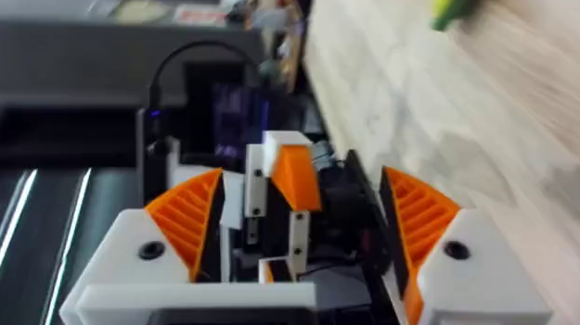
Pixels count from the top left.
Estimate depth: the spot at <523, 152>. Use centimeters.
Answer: Roughly 24.6 centimeters from the viewpoint.
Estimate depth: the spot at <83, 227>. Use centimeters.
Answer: Roughly 326.5 centimeters from the viewpoint.
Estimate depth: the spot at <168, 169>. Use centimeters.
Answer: Roughly 37.6 centimeters from the viewpoint.
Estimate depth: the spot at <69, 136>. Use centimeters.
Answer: Roughly 308.2 centimeters from the viewpoint.
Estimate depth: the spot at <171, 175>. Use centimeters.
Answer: Roughly 37.9 centimeters from the viewpoint.
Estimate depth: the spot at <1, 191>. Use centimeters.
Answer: Roughly 320.8 centimeters from the viewpoint.
